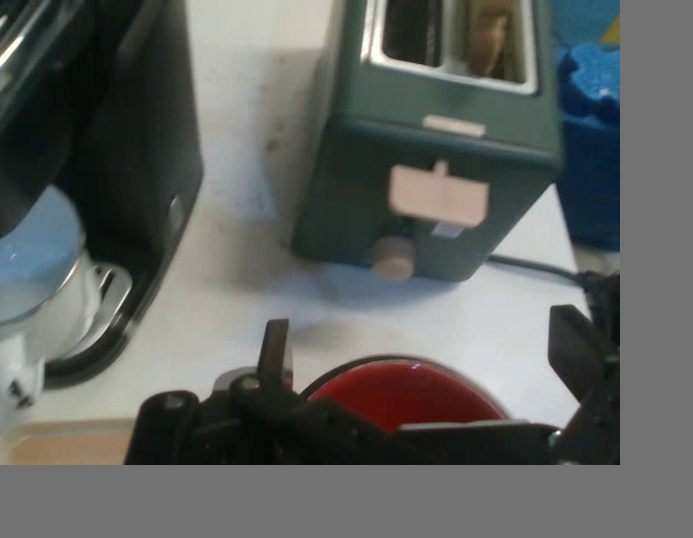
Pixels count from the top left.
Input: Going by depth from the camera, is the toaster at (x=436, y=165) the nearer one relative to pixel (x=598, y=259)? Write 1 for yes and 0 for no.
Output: 1
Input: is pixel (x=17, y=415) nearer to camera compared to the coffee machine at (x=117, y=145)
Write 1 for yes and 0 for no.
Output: 0
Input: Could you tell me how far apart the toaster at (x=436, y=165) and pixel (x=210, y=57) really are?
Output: 278 mm
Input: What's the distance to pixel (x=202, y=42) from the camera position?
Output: 517 mm
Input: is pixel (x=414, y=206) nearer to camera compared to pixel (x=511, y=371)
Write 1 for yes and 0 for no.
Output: 1
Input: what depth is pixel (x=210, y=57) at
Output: 509 mm
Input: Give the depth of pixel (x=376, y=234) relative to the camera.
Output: 380 mm
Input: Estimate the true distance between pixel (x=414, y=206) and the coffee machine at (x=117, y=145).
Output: 150 mm
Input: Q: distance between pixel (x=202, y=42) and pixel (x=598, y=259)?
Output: 880 mm
